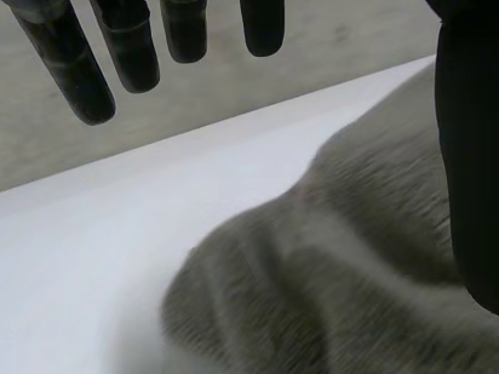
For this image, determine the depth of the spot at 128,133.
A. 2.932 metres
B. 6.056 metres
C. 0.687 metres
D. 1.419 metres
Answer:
C
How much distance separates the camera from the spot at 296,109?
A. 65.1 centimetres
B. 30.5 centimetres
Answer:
A
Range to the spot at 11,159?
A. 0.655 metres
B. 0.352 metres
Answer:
A
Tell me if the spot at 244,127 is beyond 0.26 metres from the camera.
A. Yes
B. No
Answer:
A
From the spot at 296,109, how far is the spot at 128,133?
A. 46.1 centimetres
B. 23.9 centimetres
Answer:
B
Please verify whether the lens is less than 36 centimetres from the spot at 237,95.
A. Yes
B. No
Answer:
B
